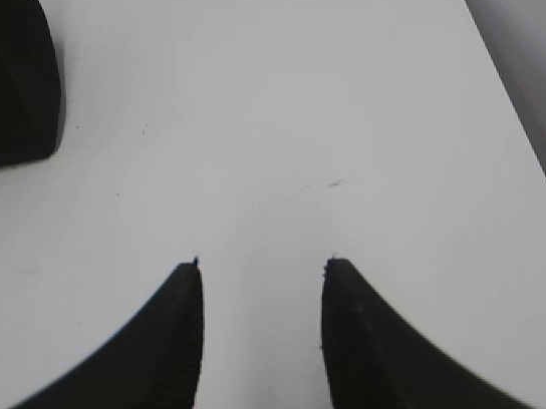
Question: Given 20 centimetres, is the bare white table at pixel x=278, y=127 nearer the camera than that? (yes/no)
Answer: no

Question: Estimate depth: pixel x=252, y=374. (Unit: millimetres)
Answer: 318 millimetres.

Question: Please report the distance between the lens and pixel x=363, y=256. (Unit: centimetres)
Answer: About 36.6 centimetres.

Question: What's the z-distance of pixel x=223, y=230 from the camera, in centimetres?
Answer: Roughly 37.4 centimetres.

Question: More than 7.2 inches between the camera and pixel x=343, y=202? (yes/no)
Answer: yes

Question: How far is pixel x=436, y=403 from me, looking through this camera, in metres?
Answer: The depth is 0.066 metres.

